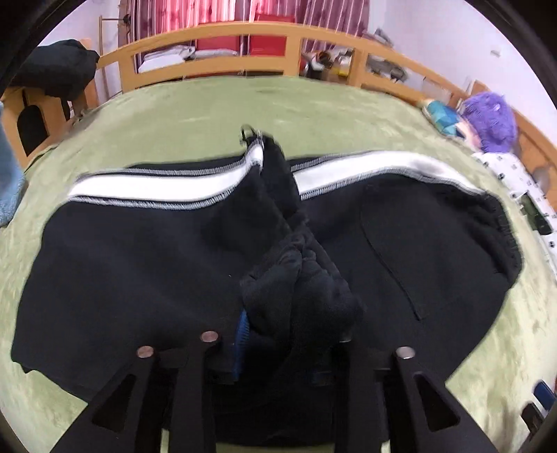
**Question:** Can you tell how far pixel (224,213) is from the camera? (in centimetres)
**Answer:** The depth is 16.0 cm.

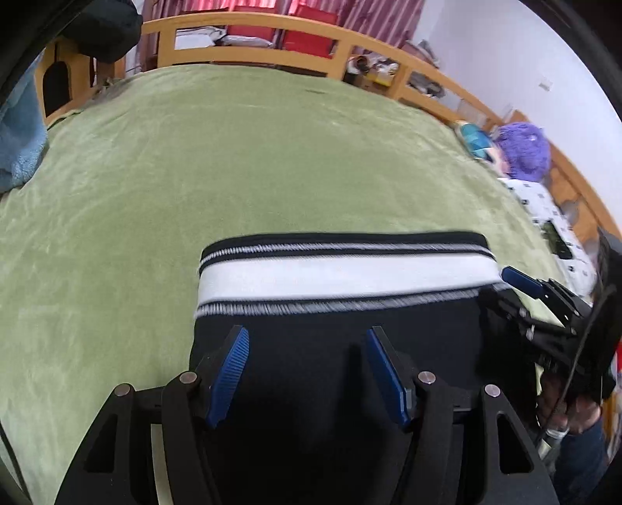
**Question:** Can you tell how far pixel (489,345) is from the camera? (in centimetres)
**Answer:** The depth is 14.8 cm.

